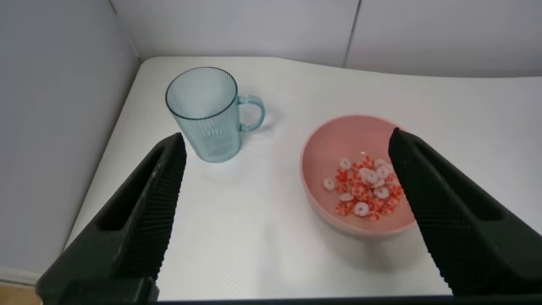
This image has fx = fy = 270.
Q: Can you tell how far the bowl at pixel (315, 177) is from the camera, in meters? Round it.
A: Around 0.35 meters.
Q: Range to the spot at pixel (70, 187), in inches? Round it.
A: It's about 14 inches away.
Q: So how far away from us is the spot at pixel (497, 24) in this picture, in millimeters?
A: The camera is 436 millimeters from the spot at pixel (497, 24).
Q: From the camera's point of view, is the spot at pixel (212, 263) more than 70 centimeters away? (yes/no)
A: No
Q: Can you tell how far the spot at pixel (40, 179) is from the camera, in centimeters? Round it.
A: 30 centimeters from the camera.
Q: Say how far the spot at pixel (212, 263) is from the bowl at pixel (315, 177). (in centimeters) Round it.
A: The distance is about 16 centimeters.
